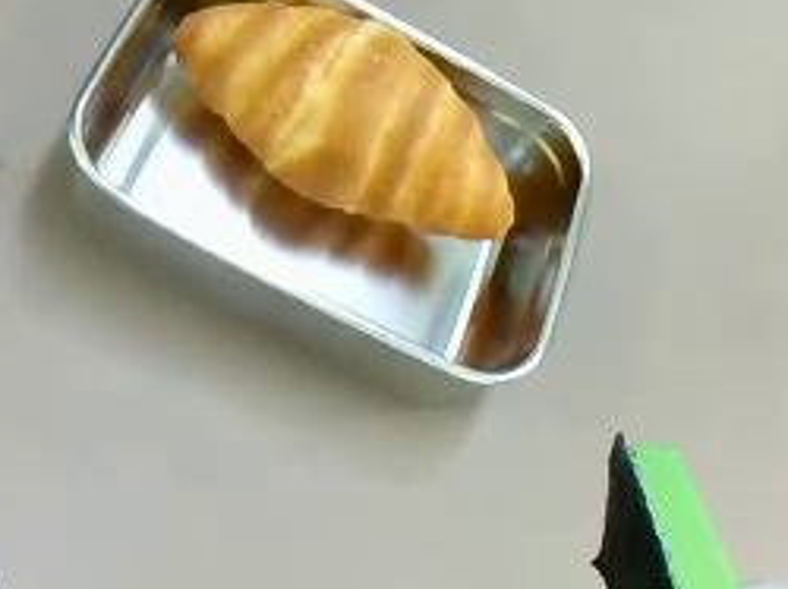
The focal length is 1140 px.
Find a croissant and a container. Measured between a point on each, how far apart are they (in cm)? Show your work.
Croissant: at (348, 114), depth ≈ 42.0 cm
Container: at (452, 313), depth ≈ 45.2 cm
Gap in the image plane ≈ 9.0 cm
Depth gap = 45.2 - 42.0 = 3.2 cm
Total distance = sqrt(gap in the image plane^2 + depth gap^2) = sqrt(9.0^2 + 3.2^2) = 9.6 cm
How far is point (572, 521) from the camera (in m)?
0.423
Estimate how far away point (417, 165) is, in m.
0.425
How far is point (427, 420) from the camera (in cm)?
42.5
